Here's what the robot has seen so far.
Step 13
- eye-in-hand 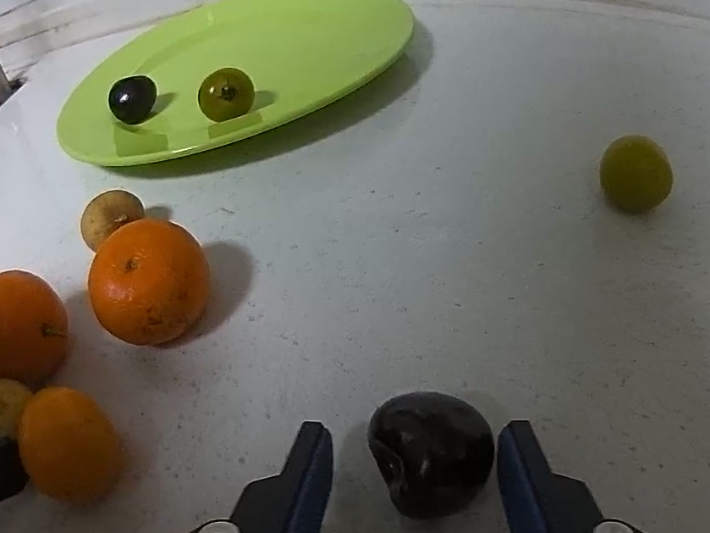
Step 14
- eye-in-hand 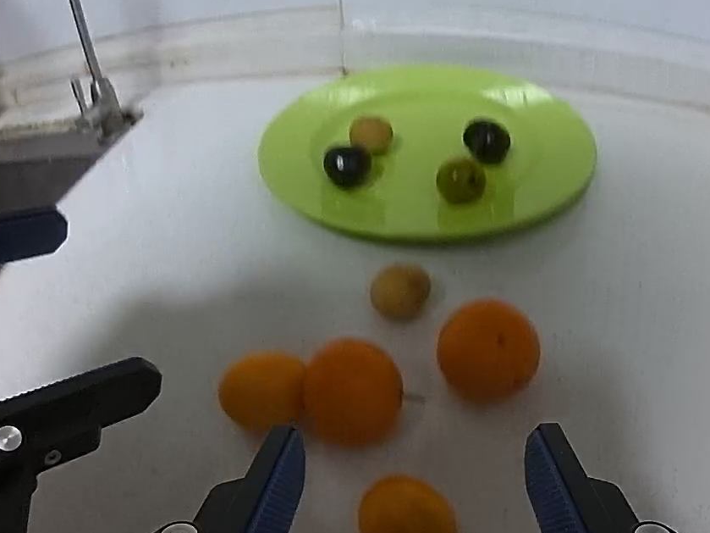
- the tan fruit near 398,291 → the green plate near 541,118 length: 197 millimetres
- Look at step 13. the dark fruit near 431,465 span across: 28 millimetres
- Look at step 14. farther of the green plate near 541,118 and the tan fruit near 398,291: the green plate
